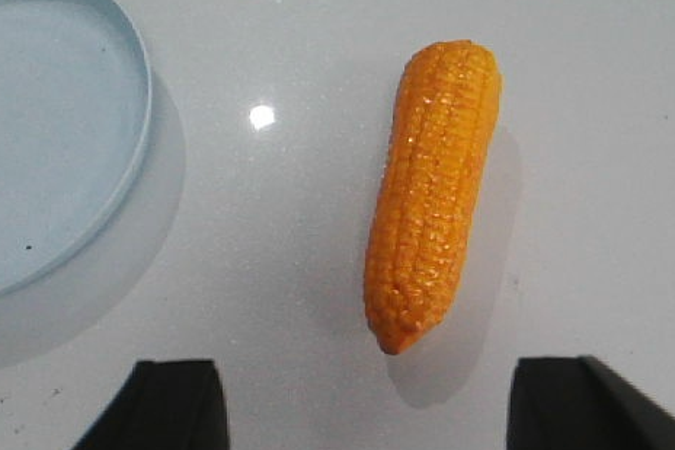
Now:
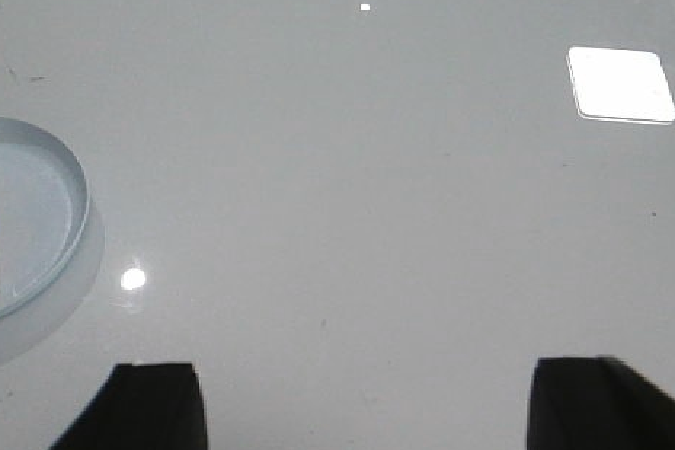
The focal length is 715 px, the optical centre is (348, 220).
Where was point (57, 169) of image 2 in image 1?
[109, 38]
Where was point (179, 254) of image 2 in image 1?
[292, 164]
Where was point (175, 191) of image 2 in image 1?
[279, 62]
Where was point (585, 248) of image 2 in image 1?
out of view
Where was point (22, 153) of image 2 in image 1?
[60, 16]
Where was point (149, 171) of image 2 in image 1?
[238, 31]
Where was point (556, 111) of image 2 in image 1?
out of view
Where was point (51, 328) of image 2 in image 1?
[119, 287]
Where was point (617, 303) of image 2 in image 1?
out of view
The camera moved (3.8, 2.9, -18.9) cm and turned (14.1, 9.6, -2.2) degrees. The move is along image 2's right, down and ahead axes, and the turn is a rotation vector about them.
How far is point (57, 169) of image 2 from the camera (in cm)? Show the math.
In image 1: (109, 38)
Lens distortion: small
Corrected for the turn = (109, 38) rotated by (-14.1, -9.6, 2.2) degrees = (-19, 200)
Shift in x = -19 - 57 = -76 px
Pixels from centre = -19 - 348 = -367 px
Depth = (focal length * move right - pixels from centre * move ahead) / shift = (715 * 3.8 - (-367) * (-18.9)) / (-76) = (2717 - 6936.3) / (-76) = -4219.3 / (-76) = 55.5 cm
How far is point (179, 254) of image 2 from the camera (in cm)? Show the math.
In image 1: (292, 164)
Lens distortion: small
Corrected for the turn = (292, 164) rotated by (-14.1, -9.6, 2.2) degrees = (166, 338)
Shift in y = 338 - 254 = 84 px
Pixels from centre = 338 - 220 = 118 px
Depth = (focal length * move down - pixels from centre * move ahead) / shift = (715 * 2.9 - 118 * (-18.9)) / 84 = (2073.5 - (-2230.2)) / 84 = 4303.7 / 84 = 51.2 cm
